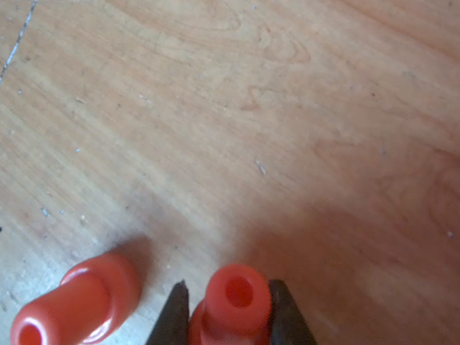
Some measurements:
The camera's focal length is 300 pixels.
Relative to the gripper's current aim, how far over and up or down is the red cap at pixel [75, 316]?
[A] 4.8 centimeters left, 0.1 centimeters down
[B] 4.8 centimeters right, 0.1 centimeters down
Answer: A
